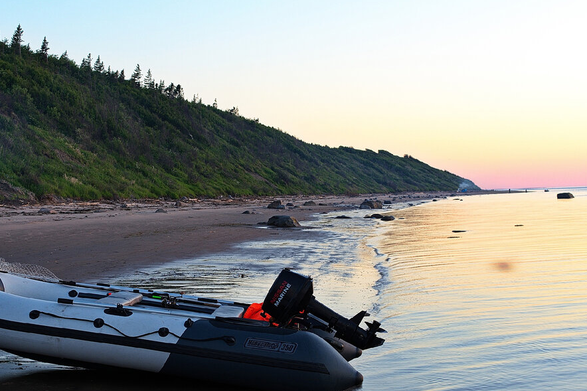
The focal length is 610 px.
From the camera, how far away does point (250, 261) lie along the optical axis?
1147cm

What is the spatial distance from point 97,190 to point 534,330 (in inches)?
988

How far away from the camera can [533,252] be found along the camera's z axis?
13.0m

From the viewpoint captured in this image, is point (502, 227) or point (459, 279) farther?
point (502, 227)

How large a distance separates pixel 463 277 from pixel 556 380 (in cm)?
495

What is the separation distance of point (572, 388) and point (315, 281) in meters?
5.06

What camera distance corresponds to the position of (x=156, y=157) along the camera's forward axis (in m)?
41.5

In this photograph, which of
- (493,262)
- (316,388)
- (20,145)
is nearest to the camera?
(316,388)

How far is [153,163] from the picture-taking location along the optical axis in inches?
1566

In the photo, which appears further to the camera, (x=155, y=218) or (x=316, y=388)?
(x=155, y=218)

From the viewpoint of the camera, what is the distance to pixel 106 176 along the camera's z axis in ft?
104

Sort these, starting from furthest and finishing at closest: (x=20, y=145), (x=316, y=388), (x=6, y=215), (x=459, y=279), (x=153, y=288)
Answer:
(x=20, y=145) → (x=6, y=215) → (x=459, y=279) → (x=153, y=288) → (x=316, y=388)

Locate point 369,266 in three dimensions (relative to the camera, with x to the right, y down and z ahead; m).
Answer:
(1.42, 1.33, 11.47)

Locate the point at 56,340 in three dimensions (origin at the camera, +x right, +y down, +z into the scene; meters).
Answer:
(-1.92, 1.18, 4.82)

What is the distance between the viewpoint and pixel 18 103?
107 feet

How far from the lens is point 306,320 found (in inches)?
208

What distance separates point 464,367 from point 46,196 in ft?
74.3

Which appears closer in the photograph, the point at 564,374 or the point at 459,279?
the point at 564,374

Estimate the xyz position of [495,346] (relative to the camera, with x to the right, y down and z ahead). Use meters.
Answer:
(1.93, 1.45, 5.94)

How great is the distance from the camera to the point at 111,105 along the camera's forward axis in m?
45.7

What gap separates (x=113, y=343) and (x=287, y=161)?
6402 centimetres

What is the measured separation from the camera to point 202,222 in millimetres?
20634

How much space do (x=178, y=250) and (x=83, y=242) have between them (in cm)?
208
